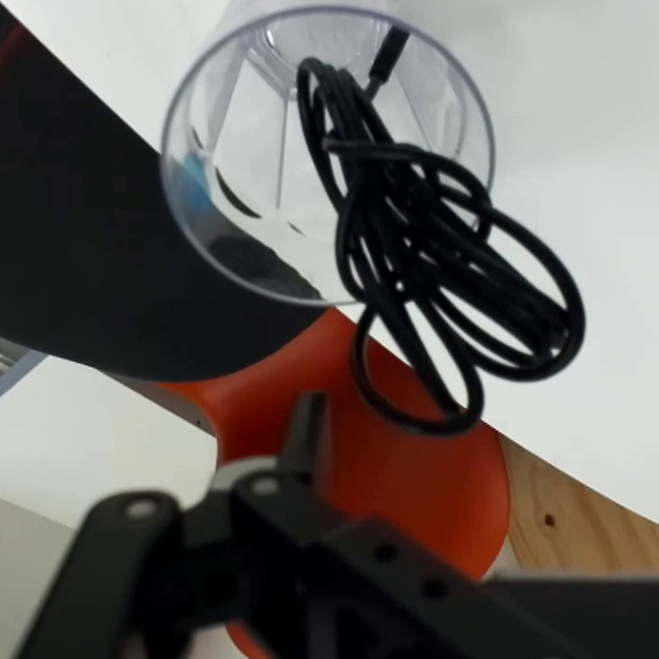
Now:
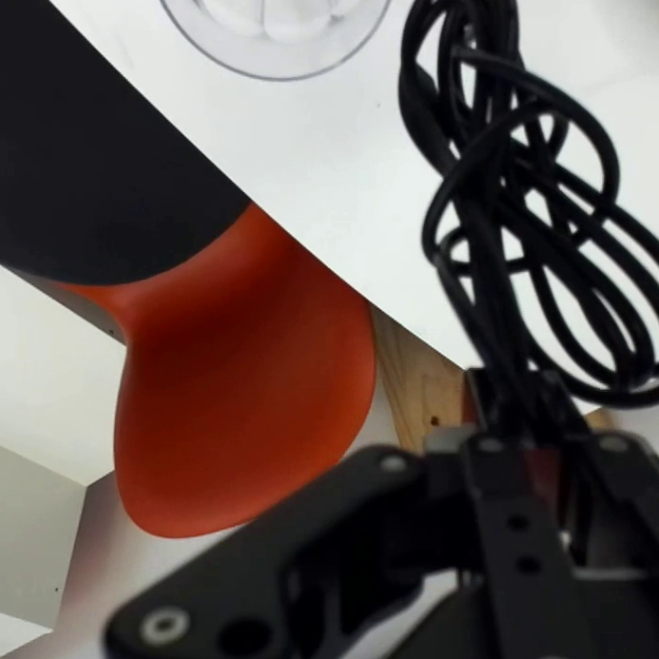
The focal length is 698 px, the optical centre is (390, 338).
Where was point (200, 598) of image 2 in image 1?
on the gripper
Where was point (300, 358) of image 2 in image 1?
[412, 475]
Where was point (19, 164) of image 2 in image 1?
[110, 271]
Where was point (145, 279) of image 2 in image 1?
[234, 373]
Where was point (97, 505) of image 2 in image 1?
hidden
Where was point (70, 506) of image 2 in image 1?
hidden
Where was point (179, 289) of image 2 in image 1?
[269, 382]
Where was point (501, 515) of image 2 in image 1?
on the gripper
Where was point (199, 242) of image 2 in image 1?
[290, 334]
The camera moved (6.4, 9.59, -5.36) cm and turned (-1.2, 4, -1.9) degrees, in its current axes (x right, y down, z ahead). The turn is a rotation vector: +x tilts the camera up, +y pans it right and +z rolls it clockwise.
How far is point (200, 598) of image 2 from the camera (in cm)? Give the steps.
Same point in image 1: it moves with the camera, so can't triangulate
Estimated depth: about 8.9 cm
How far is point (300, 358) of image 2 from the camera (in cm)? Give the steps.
Same point in image 1: (412, 475)
Lens distortion: small
With the camera's turn undone = (412, 475) rotated by (1.2, -4, 1.9) degrees = (359, 460)
Parallax in y = 460 - 358 = 102 px
Pixels from centre = 460 - 338 = 122 px
Depth = (focal length * move down - pixels from centre * move ahead) / parallax = (698 * 9.59 - 122 * (-5.36)) / 102 = (6693.82 - (-653.92)) / 102 = 7347.74 / 102 = 72.0 cm
